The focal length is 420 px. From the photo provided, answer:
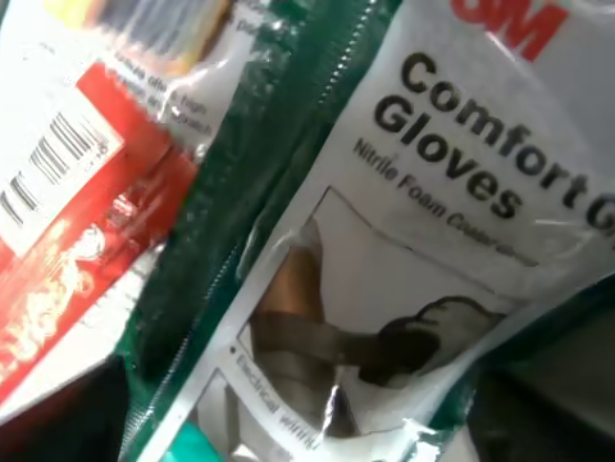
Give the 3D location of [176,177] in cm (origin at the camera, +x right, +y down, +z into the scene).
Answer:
(-2.6, -1.1, 8.1)

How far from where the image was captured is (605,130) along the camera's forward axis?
0.07 meters

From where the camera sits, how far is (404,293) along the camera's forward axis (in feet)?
0.26

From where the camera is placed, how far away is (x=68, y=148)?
0.277 ft

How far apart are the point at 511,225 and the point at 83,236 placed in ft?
0.28

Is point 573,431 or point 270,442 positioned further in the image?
point 270,442

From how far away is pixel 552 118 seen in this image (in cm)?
7.1

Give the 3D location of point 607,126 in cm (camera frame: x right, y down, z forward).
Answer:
(5.1, -1.8, 7.2)

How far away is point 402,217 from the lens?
3.02 inches

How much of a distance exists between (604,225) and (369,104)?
0.152ft

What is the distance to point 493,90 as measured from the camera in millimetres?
71

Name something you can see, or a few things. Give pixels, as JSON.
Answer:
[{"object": "red-and-white pack", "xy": [21, 295]}]

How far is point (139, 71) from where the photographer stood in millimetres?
80

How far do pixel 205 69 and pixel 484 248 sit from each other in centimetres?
6.2

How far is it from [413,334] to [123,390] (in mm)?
67

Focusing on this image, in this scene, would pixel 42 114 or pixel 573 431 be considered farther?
pixel 42 114

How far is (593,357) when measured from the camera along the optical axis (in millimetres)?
87
